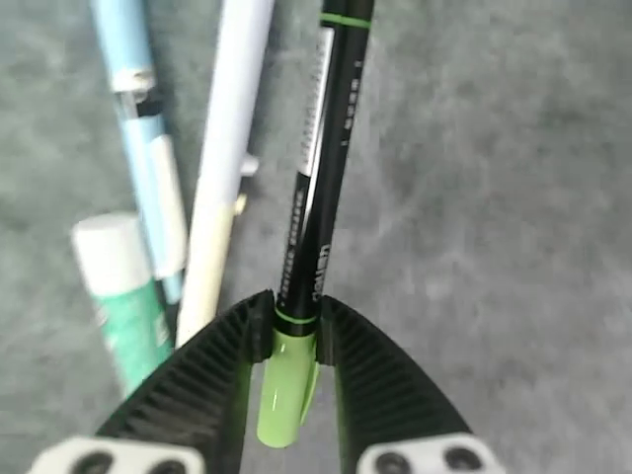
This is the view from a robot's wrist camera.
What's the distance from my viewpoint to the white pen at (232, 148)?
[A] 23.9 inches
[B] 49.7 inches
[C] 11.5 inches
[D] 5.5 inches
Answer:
D
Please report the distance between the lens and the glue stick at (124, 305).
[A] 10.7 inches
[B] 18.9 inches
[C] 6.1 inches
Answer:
C
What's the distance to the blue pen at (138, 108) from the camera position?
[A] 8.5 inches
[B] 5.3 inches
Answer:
B
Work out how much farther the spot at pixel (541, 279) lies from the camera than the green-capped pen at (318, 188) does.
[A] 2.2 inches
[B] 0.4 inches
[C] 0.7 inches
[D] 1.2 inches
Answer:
A
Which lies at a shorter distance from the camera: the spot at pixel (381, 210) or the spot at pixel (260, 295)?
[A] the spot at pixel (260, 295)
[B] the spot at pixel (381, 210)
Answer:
A
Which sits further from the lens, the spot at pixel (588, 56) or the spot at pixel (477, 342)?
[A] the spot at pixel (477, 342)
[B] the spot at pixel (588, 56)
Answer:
A
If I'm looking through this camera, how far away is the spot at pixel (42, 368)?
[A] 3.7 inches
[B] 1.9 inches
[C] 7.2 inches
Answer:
C
